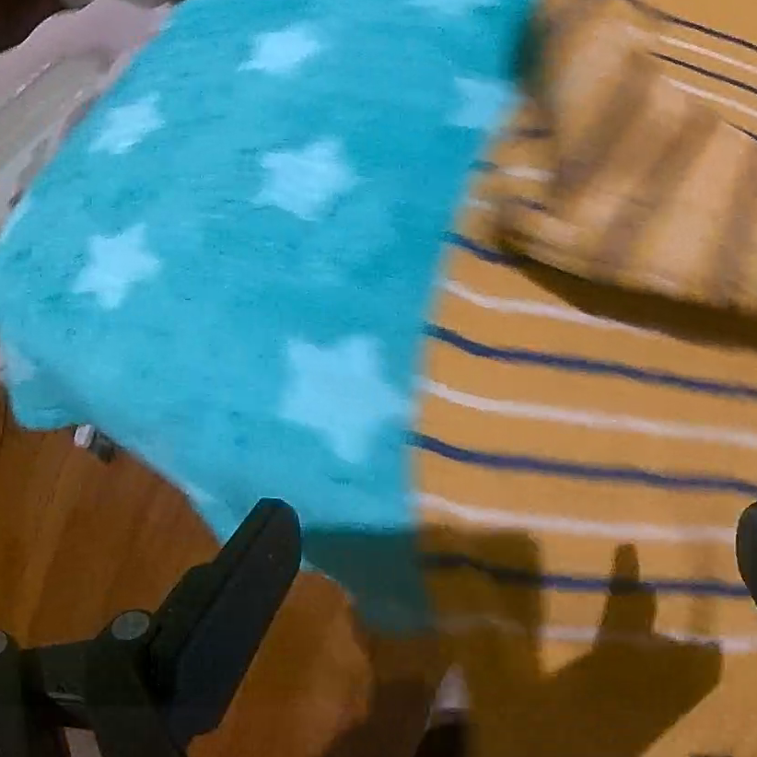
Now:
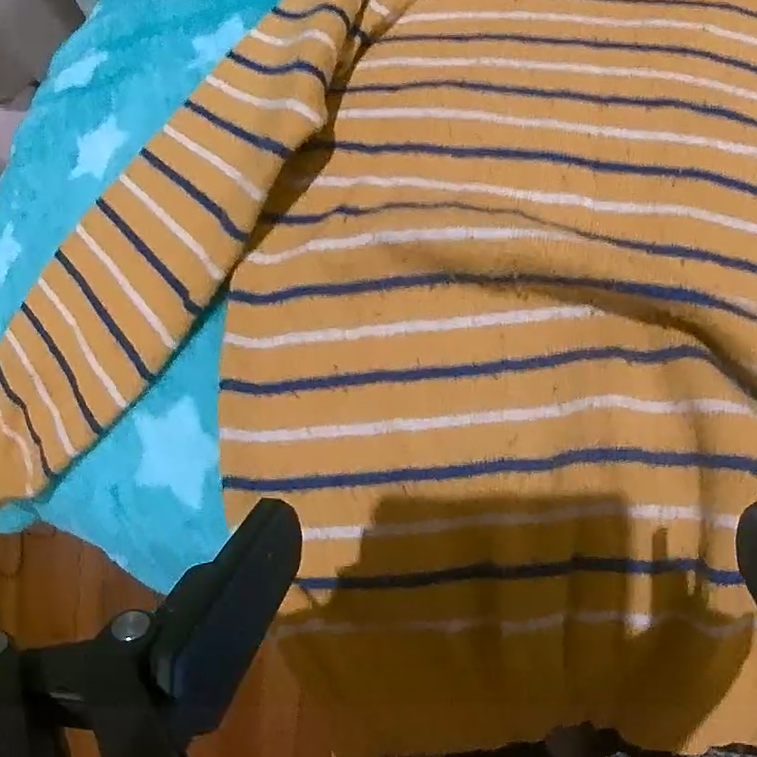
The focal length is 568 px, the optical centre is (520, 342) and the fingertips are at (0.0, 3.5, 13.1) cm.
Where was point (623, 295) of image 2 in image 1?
out of view
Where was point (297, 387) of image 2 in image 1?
[526, 359]
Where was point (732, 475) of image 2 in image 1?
out of view
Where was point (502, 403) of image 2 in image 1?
[739, 427]
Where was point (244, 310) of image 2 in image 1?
[473, 262]
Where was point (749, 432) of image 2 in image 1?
out of view
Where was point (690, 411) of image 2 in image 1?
out of view
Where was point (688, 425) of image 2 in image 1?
out of view
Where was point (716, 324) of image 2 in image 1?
out of view
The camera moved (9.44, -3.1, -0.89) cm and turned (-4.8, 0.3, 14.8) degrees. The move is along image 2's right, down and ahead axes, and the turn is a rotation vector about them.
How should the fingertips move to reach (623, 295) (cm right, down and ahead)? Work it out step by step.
Same point in image 1: out of view, so can't triangulate
Estimated depth ~ 21.5 cm
Right of the camera = (x - centre x) * depth / focal length = (623 - 520) * 21.5 / 568 = 3.9 cm
Down from the camera = (y - centre y) * depth / focal length = (295 - 342) * 21.5 / 568 = -1.8 cm
Offset = (right, down, depth) - fingertips = (3.9, -1.8, 21.5) - (0.0, 3.5, 13.1) = (3.9, -5.3, 8.4) cm
Between the fingers? no
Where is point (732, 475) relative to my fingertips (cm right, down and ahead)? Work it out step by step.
Same point in image 1: out of view, so can't triangulate
Estimated depth ~ 19.2 cm
Right of the camera ~ 7.7 cm
Down from the camera ~ 4.8 cm
Offset = (right, down, depth) - fingertips = (7.7, 4.8, 19.2) - (0.0, 3.5, 13.1) = (7.7, 1.3, 6.1) cm
Between the fingers? no
